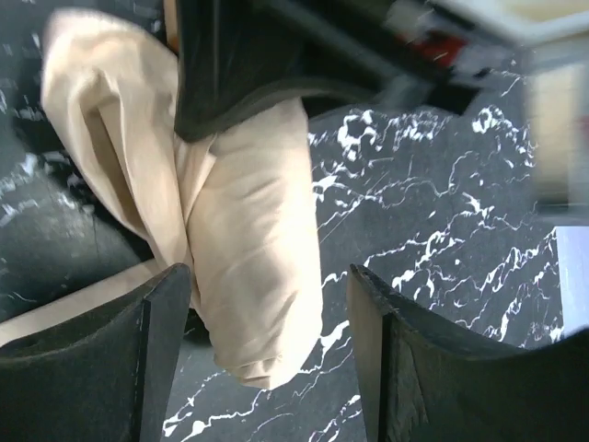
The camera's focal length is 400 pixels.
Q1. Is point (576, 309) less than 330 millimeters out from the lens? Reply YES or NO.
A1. NO.

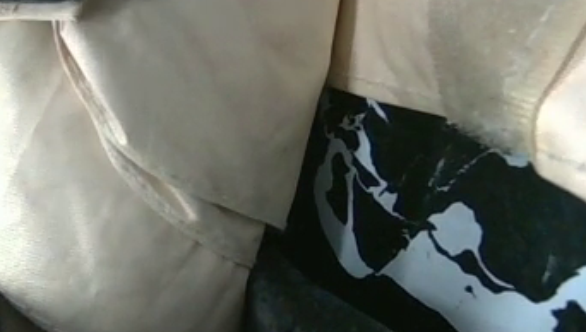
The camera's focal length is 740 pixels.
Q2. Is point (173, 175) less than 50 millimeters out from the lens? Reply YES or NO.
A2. NO.

